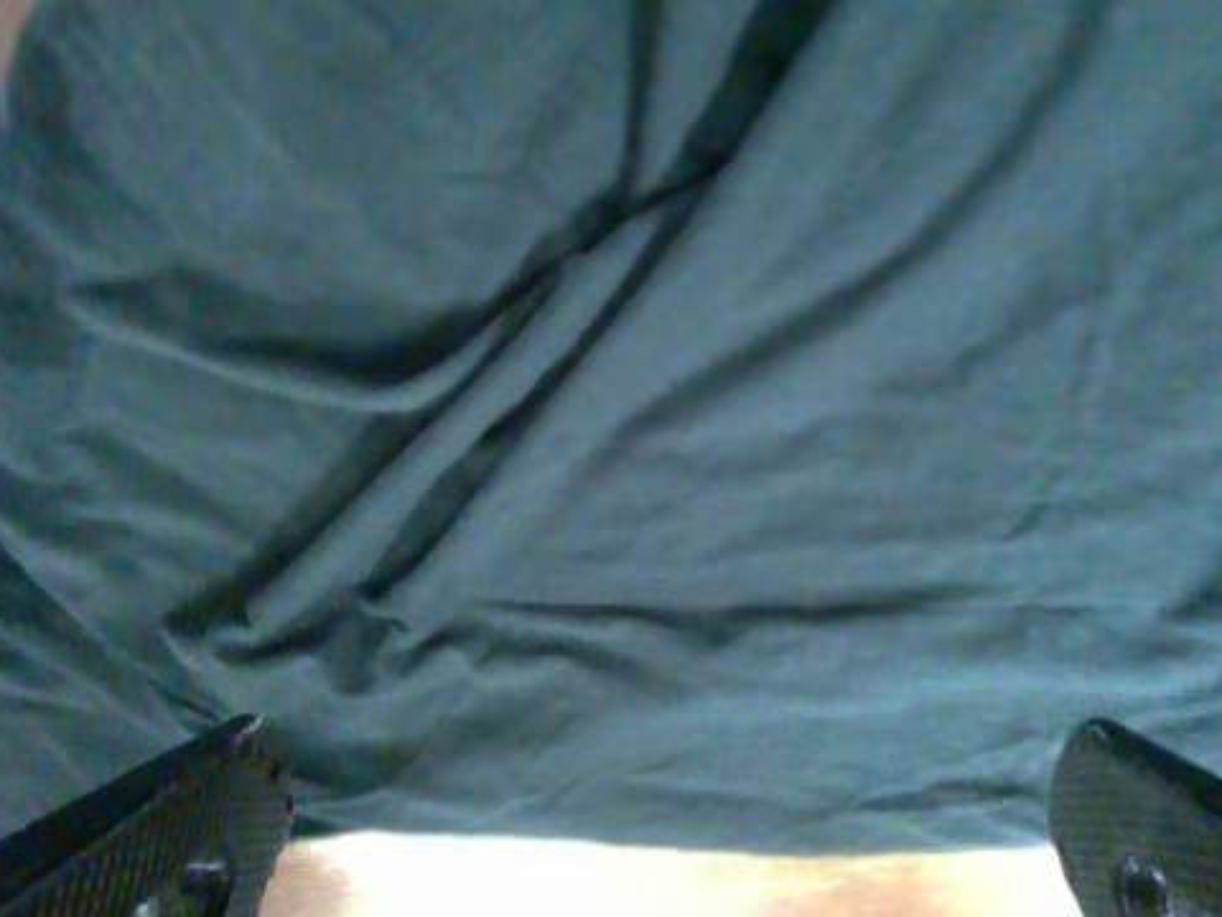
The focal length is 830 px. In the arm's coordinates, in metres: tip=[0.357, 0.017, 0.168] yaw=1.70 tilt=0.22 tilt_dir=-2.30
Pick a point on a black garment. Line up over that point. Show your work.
Black garment: at (681, 408)
Spot straight below the gripper: (752, 419)
Error right in the picture ≈ -0.024 m
Error up in the picture ≈ 0.003 m
Picture right, in the arm's axes = (cos(yaw), sin(yaw)) = (cos(1.70), sin(1.70)) = (-0.129, 0.992)
Picture up, in the arm's axes = (-sin(yaw), cos(yaw)) = (-0.992, -0.129)
Move = error right × picture right + error up × picture up = -0.024 × (-0.129, 0.992) + 0.003 × (-0.992, -0.129) = (0.000, -0.024) m
Target = tip + move = (0.357, 0.017) + (0.000, -0.024) = (0.357, -0.007) m
Distance to move = √(0.000² + (-0.024)²) = 0.024 m
Lined up to begin with (within 0.02 m)? 0.024 ≥ 0.02, so no
